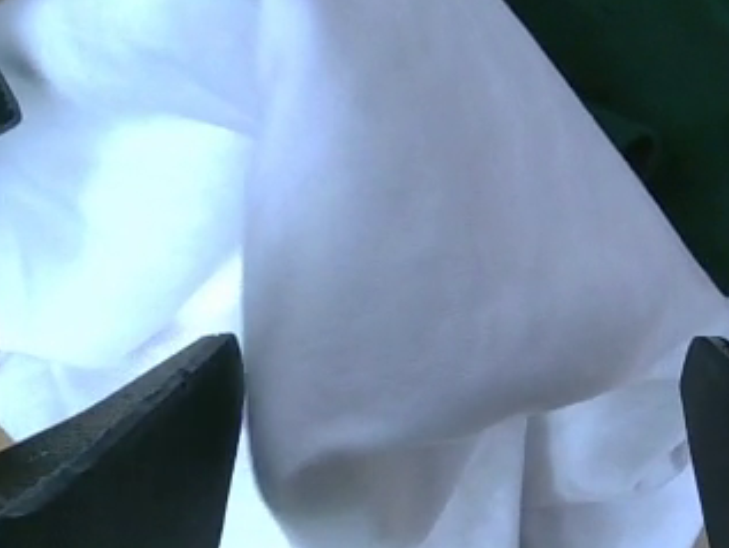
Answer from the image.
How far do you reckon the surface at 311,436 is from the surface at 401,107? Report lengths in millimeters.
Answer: Straight line: 57mm.
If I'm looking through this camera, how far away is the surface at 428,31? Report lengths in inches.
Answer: The camera is 6.5in from the surface at 428,31.
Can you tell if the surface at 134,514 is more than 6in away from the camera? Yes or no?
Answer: no
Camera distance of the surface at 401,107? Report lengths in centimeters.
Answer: Depth: 15.4cm.
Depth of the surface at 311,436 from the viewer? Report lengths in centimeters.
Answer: Approximately 15.0cm.
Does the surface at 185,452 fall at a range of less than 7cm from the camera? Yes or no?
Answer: no
